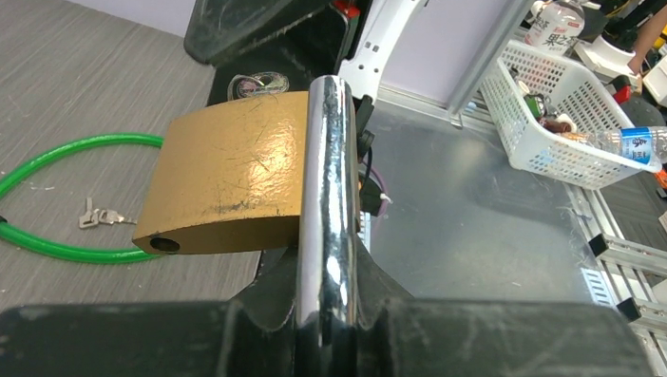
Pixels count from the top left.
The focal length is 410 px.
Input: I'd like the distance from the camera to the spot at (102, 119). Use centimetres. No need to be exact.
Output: About 53 cm.
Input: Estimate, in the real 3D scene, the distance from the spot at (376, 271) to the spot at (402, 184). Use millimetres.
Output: Around 528 mm, point to point.
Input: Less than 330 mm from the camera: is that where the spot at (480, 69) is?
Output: nope
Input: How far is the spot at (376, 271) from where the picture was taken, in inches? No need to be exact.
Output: I'd say 4 in.
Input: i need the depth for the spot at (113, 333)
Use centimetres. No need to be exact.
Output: About 3 cm.
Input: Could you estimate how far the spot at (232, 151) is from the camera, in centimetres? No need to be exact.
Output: It's roughly 12 cm from the lens.
